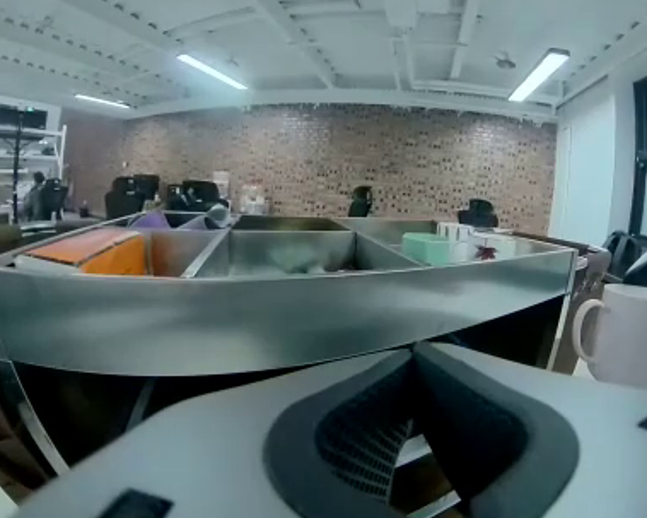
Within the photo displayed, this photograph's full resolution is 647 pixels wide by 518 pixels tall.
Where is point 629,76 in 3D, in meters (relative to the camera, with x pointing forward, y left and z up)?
(0.945, -2.864, 1.789)

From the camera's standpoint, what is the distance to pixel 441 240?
336 mm

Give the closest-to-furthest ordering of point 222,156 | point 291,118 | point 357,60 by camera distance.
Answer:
point 357,60, point 291,118, point 222,156

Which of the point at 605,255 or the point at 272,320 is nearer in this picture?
the point at 272,320

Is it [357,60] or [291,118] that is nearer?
[357,60]

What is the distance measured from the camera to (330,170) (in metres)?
3.749

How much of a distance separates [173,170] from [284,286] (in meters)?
5.706

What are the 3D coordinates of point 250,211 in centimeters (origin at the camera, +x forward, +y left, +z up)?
(408.5, 115.0, 71.4)

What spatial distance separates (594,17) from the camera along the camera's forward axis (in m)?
0.750

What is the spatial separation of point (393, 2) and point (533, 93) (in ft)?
7.915

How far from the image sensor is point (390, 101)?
311.0cm

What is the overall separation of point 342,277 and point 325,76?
383.1 cm

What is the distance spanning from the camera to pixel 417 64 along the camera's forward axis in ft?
8.379

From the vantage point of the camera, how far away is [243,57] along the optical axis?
3.069 meters

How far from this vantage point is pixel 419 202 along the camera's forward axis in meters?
3.396

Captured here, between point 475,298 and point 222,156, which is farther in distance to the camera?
point 222,156

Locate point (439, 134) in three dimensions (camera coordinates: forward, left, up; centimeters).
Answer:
(307.6, -155.2, 175.8)

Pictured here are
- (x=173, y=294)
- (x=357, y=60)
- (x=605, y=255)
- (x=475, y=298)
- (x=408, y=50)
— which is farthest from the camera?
(x=357, y=60)

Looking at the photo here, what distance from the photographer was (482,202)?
2194 mm

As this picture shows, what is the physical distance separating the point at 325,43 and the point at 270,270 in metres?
3.240

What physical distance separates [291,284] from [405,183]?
11.675ft

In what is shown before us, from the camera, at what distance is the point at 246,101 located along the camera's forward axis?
12.979 ft

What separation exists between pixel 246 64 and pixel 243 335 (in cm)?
434.1
